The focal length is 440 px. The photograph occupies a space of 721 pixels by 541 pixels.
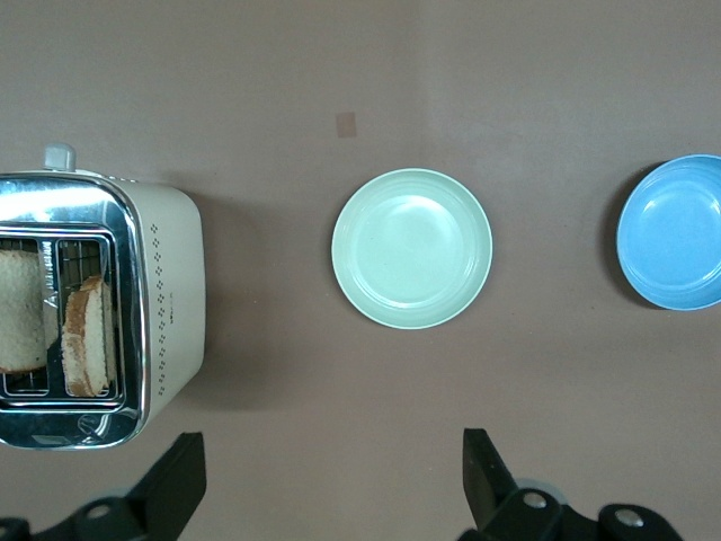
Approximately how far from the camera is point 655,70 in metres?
0.54

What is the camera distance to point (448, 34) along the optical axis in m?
0.53

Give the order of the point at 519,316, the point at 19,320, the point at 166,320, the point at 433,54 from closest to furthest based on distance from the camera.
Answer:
the point at 19,320 → the point at 166,320 → the point at 433,54 → the point at 519,316

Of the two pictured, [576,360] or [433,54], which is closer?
[433,54]

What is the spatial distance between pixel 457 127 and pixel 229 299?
360mm

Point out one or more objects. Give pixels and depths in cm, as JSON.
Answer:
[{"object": "mint-green plate", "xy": [411, 249], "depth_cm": 55.3}]

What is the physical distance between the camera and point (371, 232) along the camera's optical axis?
1.790 ft

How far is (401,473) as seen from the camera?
1.979 feet

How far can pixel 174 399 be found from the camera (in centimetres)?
57.3

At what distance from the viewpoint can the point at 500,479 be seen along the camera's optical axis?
115 mm

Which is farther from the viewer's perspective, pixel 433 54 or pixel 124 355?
pixel 433 54

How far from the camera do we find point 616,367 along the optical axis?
59.3 centimetres

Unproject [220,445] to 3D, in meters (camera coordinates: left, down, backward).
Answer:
(0.194, 0.230, -0.586)

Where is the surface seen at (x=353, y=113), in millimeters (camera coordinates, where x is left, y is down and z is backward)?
(13, -199, -534)

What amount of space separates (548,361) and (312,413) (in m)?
0.33

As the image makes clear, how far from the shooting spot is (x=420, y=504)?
611 mm

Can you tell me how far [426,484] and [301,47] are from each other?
59.4cm

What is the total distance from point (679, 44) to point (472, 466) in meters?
0.64
